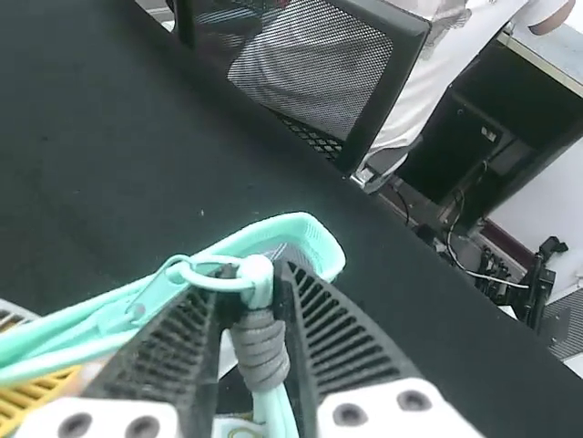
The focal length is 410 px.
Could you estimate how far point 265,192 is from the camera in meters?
0.456

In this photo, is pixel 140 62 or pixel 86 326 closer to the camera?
pixel 86 326

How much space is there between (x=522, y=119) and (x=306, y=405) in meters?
1.360

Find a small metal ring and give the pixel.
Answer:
(191, 272)

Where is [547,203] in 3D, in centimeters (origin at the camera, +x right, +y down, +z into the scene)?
(81.7, -3.0, 129.7)

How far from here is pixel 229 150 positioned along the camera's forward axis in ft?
1.572

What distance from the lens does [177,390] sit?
81 millimetres

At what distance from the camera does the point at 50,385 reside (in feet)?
0.434

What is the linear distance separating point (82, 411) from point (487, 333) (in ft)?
1.483

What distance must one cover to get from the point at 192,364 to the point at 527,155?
1387mm

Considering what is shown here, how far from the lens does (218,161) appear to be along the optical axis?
0.461 metres

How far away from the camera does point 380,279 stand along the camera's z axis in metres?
0.435

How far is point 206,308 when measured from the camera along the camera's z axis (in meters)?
0.105

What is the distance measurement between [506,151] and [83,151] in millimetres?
1232

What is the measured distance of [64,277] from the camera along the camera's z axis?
0.327 meters

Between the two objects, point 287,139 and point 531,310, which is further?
point 531,310

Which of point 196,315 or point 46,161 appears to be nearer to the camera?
point 196,315

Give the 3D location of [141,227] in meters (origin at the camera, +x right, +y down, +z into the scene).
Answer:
(-0.132, 0.014, 0.378)
